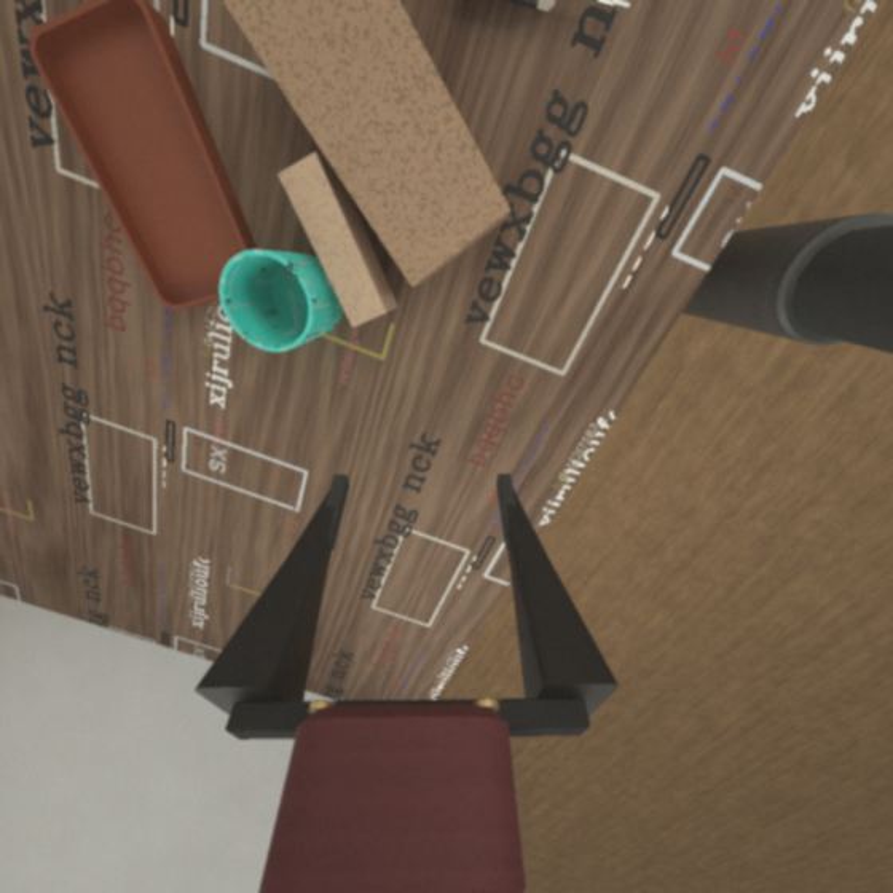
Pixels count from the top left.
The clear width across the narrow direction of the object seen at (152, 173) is 9 cm.
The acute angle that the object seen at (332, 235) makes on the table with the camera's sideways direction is 68 deg.
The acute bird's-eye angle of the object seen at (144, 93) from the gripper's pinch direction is 76 deg.
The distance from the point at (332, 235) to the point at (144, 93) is 18 cm.
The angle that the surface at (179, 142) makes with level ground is 0 deg.
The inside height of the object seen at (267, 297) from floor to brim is 7 cm.
